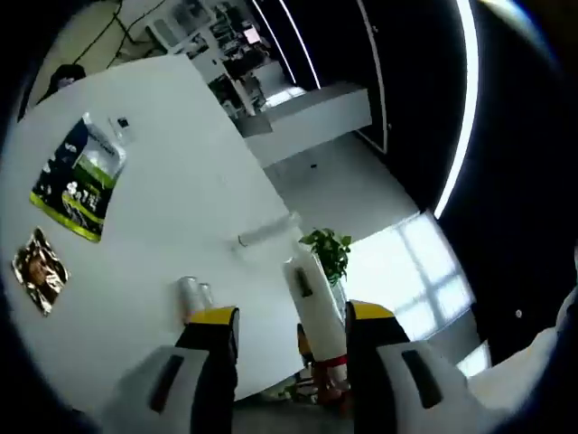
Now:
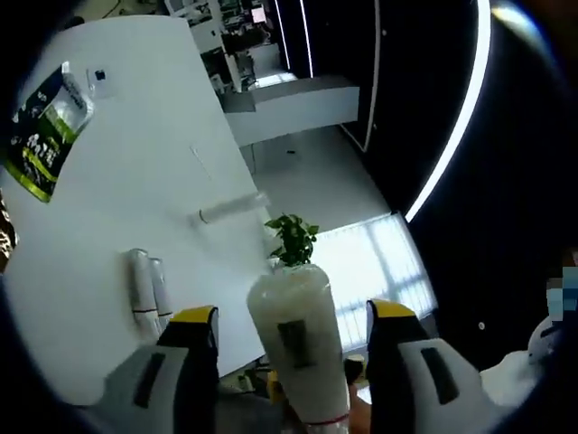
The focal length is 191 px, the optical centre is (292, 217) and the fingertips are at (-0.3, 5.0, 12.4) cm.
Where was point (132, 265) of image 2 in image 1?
[183, 292]
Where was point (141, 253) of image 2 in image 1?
[191, 280]
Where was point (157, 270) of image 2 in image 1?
[206, 294]
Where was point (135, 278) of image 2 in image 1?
[187, 304]
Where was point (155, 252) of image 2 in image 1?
[203, 278]
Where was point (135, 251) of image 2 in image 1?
[185, 279]
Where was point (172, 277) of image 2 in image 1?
[220, 299]
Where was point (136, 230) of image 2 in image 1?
[181, 259]
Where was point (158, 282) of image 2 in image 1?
[208, 305]
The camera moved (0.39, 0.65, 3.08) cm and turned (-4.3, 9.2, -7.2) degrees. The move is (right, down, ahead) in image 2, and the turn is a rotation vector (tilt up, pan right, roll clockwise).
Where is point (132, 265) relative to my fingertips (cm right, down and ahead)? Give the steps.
Same point in image 1: (183, 292)
Lens distortion: too large to triangulate
Depth ≈ 17.2 cm
Right of the camera ≈ -20.3 cm
Down from the camera ≈ 6.1 cm
From the fingertips = (right, down, depth) − fingertips = (-20.3, 6.1, 17.2) − (-0.3, 5.0, 12.4) = (-20.0, 1.1, 4.8) cm
Between the fingers? no
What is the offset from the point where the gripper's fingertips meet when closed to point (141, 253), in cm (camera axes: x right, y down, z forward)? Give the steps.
Same point in image 1: (191, 280)
Lens distortion: too large to triangulate
Depth ≈ 18.8 cm
Right of the camera ≈ -19.7 cm
Down from the camera ≈ 4.7 cm
From the fingertips = (right, down, depth) − fingertips = (-19.7, 4.7, 18.8) − (-0.3, 5.0, 12.4) = (-19.4, -0.3, 6.4) cm
Between the fingers? no
